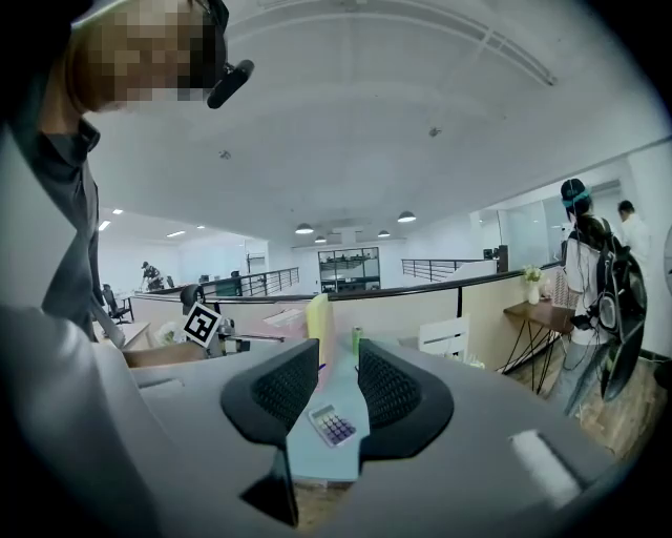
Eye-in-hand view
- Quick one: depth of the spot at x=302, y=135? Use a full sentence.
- The distance between the lens and the spot at x=302, y=135 is 2.30 m.
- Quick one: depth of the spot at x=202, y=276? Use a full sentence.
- The distance between the lens and the spot at x=202, y=276 is 4.56 m.
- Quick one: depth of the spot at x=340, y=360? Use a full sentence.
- The distance between the lens and the spot at x=340, y=360 is 0.71 m.
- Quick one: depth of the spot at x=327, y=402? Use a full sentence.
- The distance between the lens and the spot at x=327, y=402 is 0.45 m.
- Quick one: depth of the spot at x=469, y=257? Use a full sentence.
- The distance between the lens and the spot at x=469, y=257 is 3.61 m.
